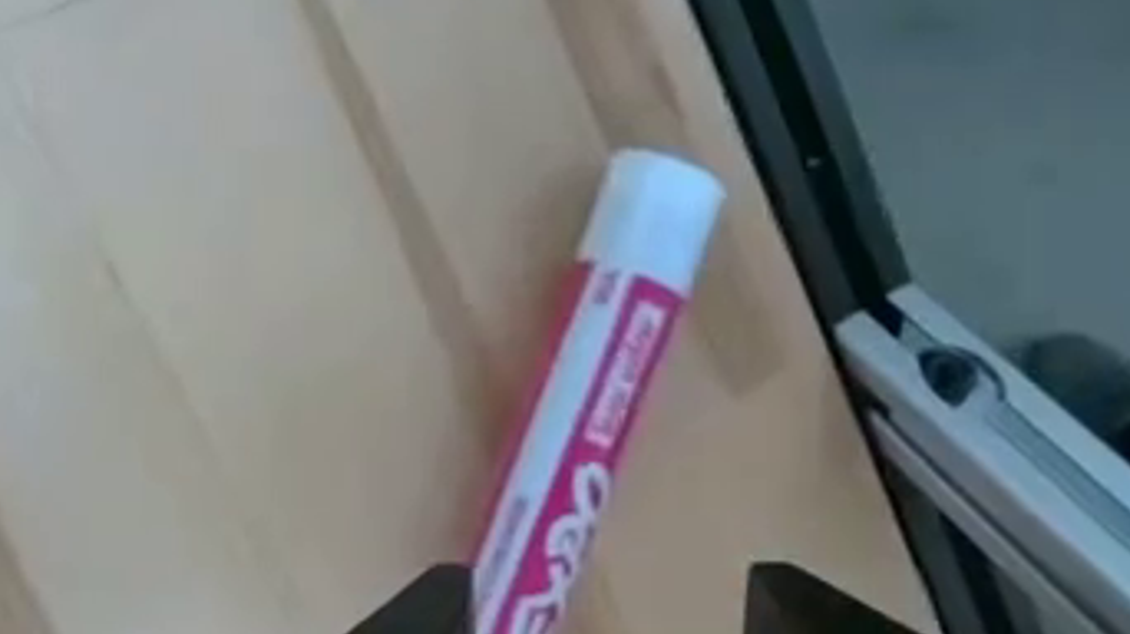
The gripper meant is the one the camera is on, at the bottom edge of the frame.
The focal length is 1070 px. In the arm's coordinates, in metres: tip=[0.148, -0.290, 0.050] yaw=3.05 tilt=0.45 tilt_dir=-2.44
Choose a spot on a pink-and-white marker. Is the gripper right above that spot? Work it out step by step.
Pink-and-white marker: pixel (573, 503)
Where the gripper would land: (491, 557)
Error right in the picture: about 0.012 m
Error up in the picture: about 0.007 m
Picture right, in the arm's axes = (cos(yaw), sin(yaw)) = (cos(3.05), sin(3.05)) = (-0.996, 0.091)
Picture up, in the arm's axes = (-sin(yaw), cos(yaw)) = (-0.091, -0.996)
Move = error right * picture right + error up * picture up = 0.012 * (-0.996, 0.091) + 0.007 * (-0.091, -0.996) = (-0.013, -0.006) m
Target = tip + move = (0.148, -0.290) + (-0.013, -0.006) = (0.135, -0.296) m
Length of the move = sqrt((-0.013)^2 + (-0.006)^2) = 0.014 m
Lined up (within 0.02 m)? 0.014 < 0.02, so yes
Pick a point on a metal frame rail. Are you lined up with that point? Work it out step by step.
Metal frame rail: pixel (1111, 572)
Where the gripper would land: (491, 557)
Error right in the picture: about 0.090 m
Error up in the picture: about -0.004 m
Picture right, in the arm's axes = (cos(yaw), sin(yaw)) = (cos(3.05), sin(3.05)) = (-0.996, 0.091)
Picture up, in the arm's axes = (-sin(yaw), cos(yaw)) = (-0.091, -0.996)
Move = error right * picture right + error up * picture up = 0.090 * (-0.996, 0.091) + (-0.004) * (-0.091, -0.996) = (-0.089, 0.012) m
Target = tip + move = (0.148, -0.290) + (-0.089, 0.012) = (0.059, -0.278) m
Length of the move = sqrt((-0.089)^2 + 0.012^2) = 0.090 m
Lined up (within 0.02 m)? 0.090 >= 0.02, so no
